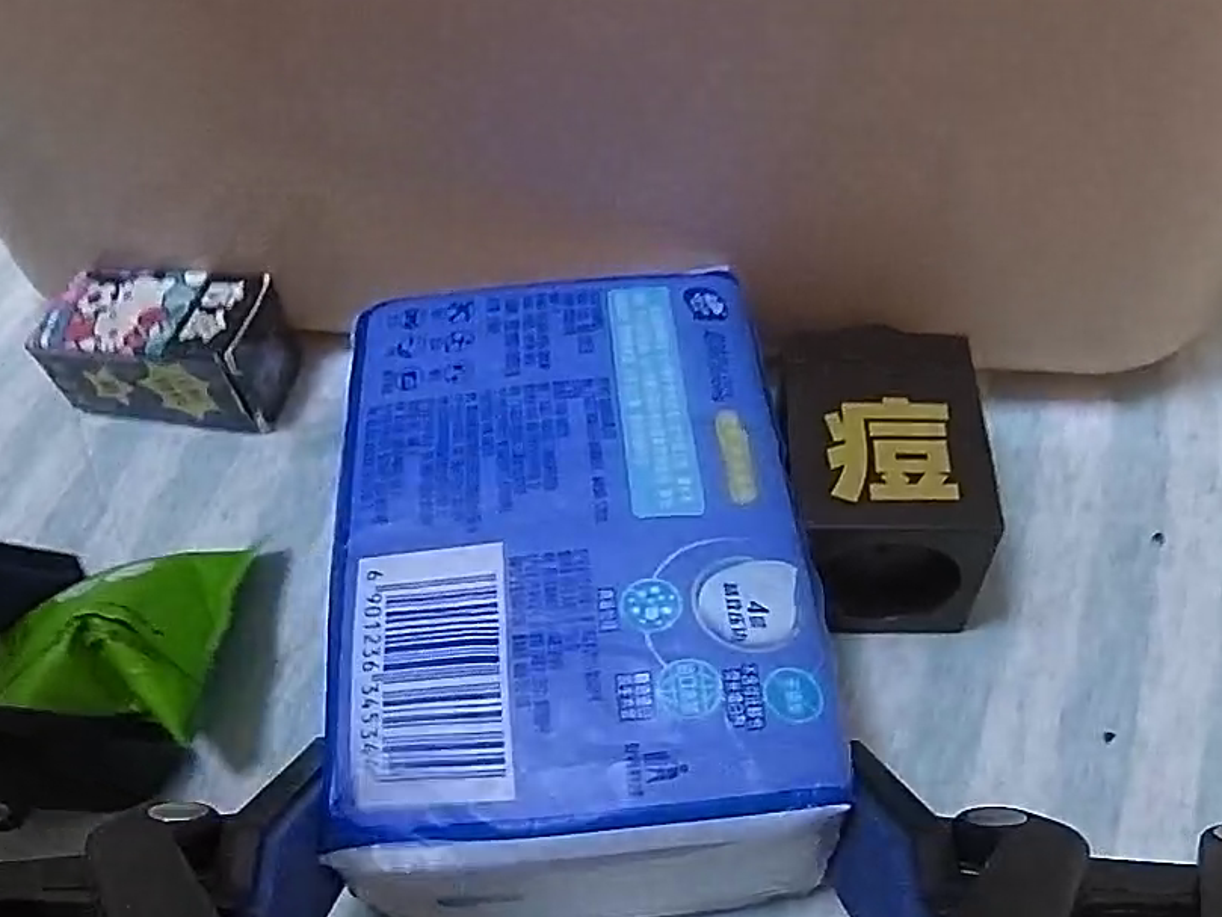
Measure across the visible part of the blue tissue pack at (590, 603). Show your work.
Actual span ≈ 5.7 cm
Edge pixels: (331, 623), (816, 586)
Span in pixels = √((816 − 331)² + (623 − 586)²) = 486 px
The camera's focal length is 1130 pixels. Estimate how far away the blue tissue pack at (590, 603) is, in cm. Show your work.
Depth = focal length × actual span / span in pixels = 1130 × 5.7 / 486 = 13.3 cm
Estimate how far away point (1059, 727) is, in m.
0.166
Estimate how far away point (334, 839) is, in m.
0.117
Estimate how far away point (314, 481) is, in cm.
21.1
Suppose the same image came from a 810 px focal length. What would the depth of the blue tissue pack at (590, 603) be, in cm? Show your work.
Depth = focal length × actual span / span in pixels = 810 × 5.7 / 486 = 9.5 cm
